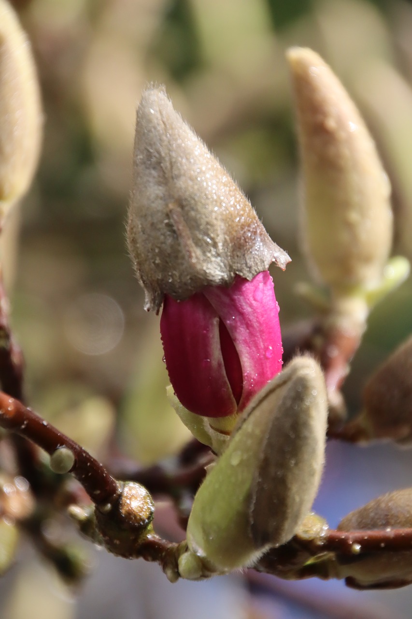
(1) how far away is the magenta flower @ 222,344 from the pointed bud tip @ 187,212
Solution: 1.7 centimetres
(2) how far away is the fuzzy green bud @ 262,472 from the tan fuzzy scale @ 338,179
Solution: 6.8 centimetres
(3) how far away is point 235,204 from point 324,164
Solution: 5.1 centimetres
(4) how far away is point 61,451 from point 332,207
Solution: 7.2 centimetres
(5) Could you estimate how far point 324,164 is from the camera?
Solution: 17.0 centimetres
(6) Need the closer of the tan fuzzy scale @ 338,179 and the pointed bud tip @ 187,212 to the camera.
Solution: the pointed bud tip
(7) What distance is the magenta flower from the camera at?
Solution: 12.6 centimetres
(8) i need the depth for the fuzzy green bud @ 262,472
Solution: 11.7 centimetres
